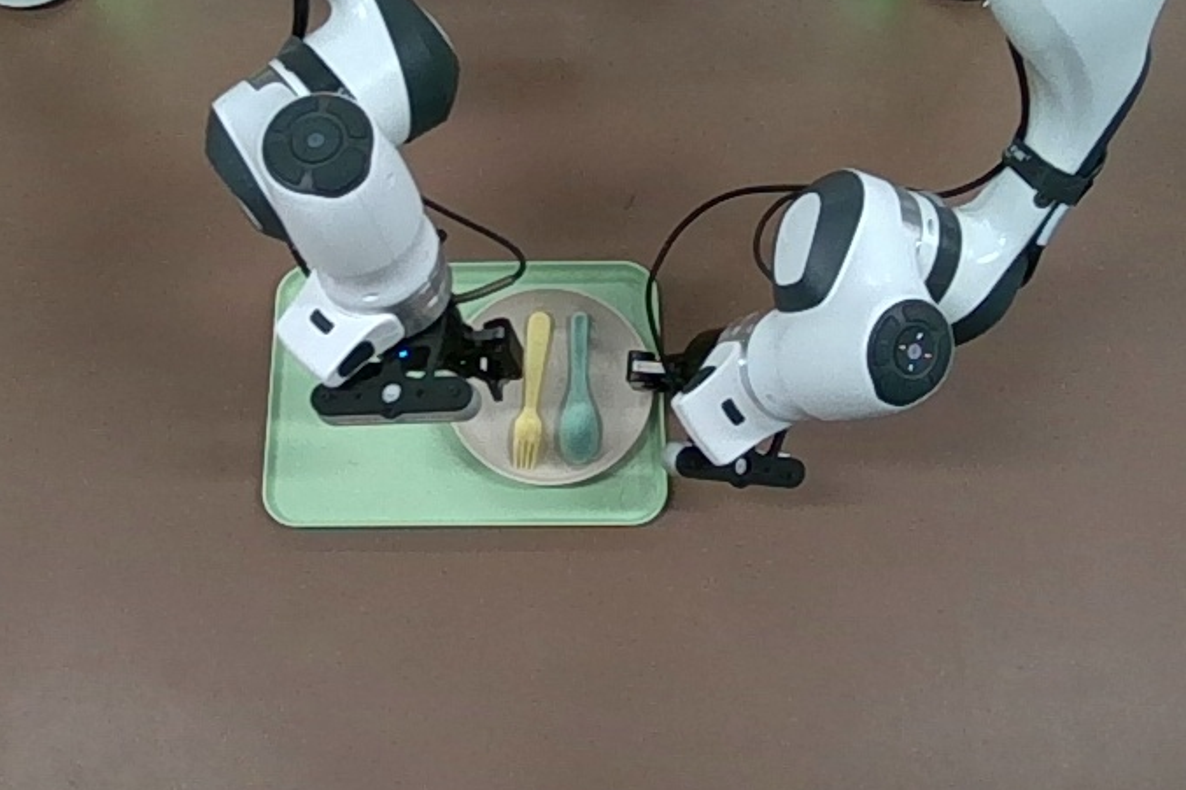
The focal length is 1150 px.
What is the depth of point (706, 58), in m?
1.270
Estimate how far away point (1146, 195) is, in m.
1.201
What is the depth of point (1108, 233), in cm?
118.3
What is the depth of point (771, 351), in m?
0.837
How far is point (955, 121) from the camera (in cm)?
123.6
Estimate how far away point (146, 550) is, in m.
1.083
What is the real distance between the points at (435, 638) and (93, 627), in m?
0.315
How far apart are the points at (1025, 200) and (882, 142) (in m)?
0.443
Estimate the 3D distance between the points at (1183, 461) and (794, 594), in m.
0.400
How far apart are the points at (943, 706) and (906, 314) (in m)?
0.451
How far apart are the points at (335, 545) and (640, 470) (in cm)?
29.7
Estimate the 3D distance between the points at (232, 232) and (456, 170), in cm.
24.3
